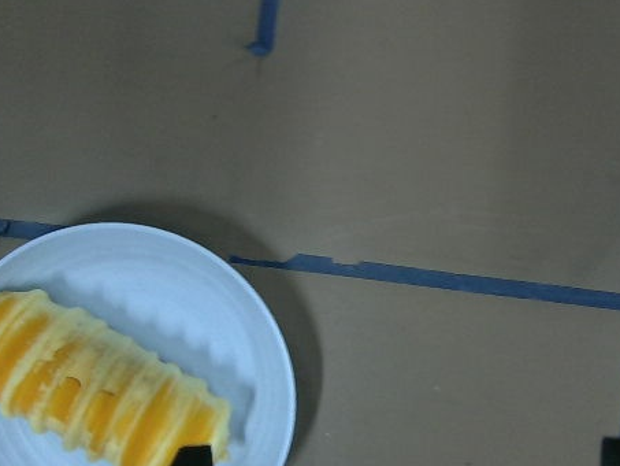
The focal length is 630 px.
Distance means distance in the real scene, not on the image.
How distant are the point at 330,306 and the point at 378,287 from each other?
0.100 ft

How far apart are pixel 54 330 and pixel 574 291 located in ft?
0.960

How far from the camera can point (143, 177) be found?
1.228ft

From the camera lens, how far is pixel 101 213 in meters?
0.379

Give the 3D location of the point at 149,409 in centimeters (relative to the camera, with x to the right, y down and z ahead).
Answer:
(-8.5, 9.3, 34.6)

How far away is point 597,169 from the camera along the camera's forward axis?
0.351m

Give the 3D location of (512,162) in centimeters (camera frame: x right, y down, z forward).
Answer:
(11.6, -4.0, 35.4)

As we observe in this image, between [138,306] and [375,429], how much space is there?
0.159 m

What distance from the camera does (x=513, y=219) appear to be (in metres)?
0.358

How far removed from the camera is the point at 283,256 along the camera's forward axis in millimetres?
373

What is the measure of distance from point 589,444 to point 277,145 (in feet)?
0.845

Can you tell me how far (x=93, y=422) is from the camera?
0.345m

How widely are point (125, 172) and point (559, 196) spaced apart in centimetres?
25.1

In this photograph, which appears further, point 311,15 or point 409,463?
point 409,463

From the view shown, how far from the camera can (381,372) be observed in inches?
14.82

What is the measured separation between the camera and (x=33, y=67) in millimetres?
371

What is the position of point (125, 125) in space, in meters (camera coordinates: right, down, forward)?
(-0.105, -0.062, 0.371)

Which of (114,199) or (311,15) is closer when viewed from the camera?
(311,15)

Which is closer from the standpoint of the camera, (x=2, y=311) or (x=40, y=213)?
(x=2, y=311)

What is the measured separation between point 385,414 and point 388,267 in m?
0.089

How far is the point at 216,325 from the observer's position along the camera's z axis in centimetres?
37.8
